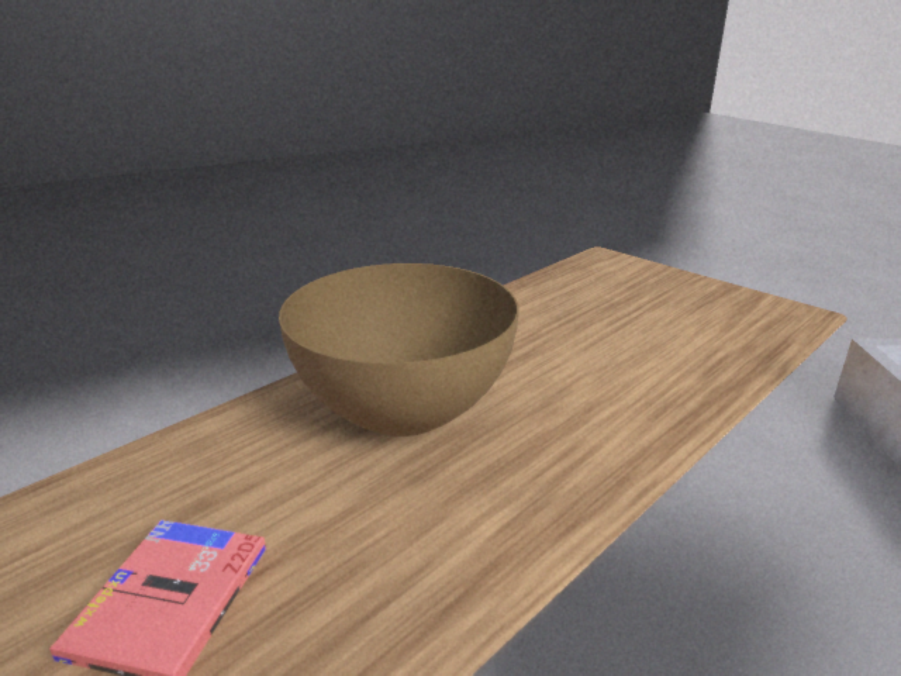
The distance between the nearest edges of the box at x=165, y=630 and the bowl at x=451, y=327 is 0.06 m.
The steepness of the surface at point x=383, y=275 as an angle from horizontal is 86°.
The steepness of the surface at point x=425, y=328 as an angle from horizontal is 57°.
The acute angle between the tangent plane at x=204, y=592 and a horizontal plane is 0°.
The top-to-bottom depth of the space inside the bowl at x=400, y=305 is 0.06 m.
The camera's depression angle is 27°.
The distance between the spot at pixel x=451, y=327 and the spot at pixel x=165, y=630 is 0.21 m.
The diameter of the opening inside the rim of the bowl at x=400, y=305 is 0.11 m.
